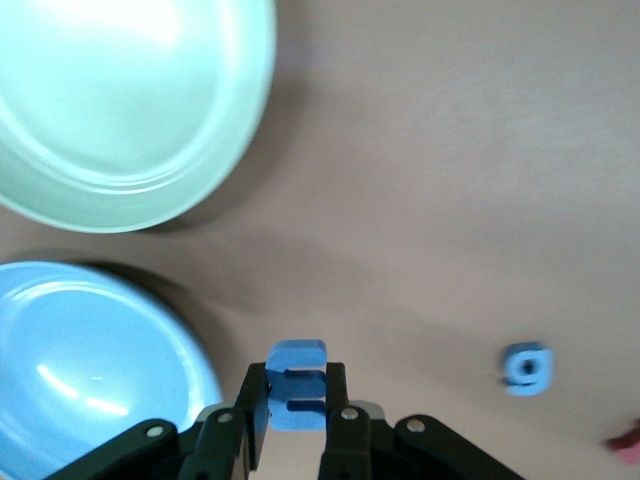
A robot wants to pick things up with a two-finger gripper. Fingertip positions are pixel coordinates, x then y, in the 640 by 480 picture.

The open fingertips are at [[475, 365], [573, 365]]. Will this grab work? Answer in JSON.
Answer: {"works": true}

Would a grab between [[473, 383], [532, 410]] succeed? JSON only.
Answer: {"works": false, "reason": "slips"}

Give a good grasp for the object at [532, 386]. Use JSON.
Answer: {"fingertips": [[485, 370], [562, 363]]}

